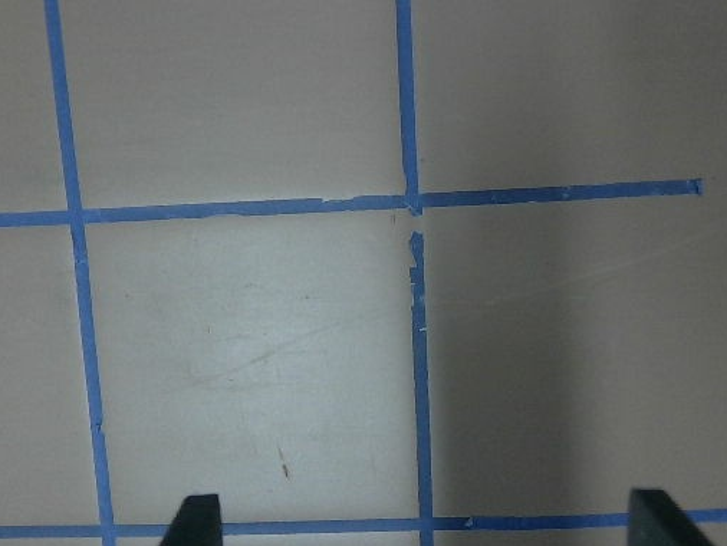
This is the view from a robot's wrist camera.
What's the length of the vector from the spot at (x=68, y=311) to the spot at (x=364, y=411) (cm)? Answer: 22.6 centimetres
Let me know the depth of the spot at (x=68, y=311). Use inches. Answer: 19.0 inches
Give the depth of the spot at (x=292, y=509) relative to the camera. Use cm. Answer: 49.8 centimetres
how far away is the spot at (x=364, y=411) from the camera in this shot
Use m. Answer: 0.483 metres
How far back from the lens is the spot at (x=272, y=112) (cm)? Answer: 45.5 centimetres
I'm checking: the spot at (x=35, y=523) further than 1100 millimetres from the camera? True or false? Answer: false
